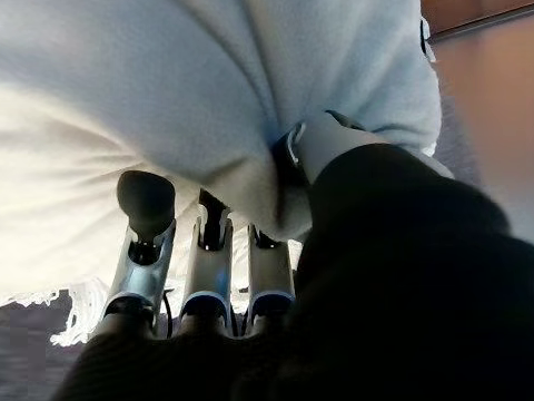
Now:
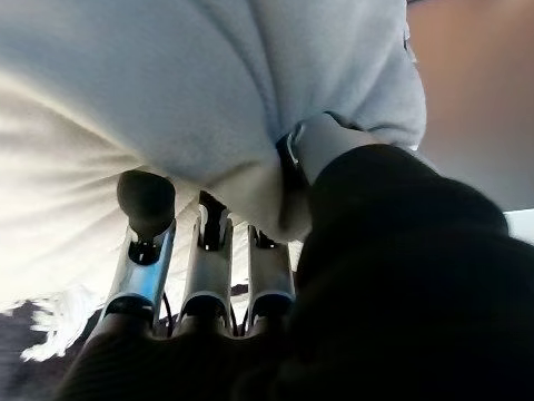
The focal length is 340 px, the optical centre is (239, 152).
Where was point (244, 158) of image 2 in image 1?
moved
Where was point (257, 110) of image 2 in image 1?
moved
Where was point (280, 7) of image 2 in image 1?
moved
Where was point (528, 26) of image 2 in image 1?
out of view
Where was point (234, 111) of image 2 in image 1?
moved
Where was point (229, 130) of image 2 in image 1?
moved
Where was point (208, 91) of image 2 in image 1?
moved
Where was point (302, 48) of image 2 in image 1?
moved
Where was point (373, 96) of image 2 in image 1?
moved
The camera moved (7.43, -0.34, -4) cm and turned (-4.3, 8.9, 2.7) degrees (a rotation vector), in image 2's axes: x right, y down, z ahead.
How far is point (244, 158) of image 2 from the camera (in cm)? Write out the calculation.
Same point in image 1: it moved, so can't triangulate
Estimated depth ≈ 8.8 cm
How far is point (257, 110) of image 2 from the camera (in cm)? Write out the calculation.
Same point in image 1: it moved, so can't triangulate
Estimated depth ≈ 9.0 cm
